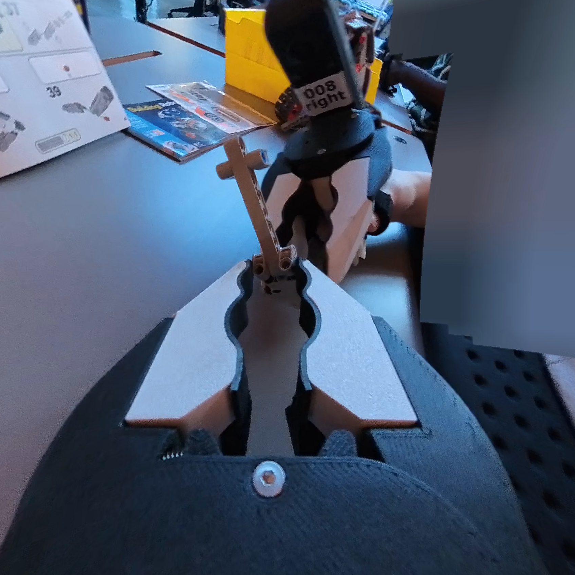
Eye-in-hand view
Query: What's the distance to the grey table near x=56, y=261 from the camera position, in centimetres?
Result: 18.3 cm
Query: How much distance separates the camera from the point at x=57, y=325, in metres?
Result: 0.157 m
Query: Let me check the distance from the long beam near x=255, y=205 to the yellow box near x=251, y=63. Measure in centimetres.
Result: 51.4 cm
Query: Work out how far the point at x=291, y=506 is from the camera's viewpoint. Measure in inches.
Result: 1.8 in
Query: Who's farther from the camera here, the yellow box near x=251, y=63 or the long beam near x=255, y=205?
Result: the yellow box
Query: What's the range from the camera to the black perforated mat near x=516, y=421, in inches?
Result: 7.5 in
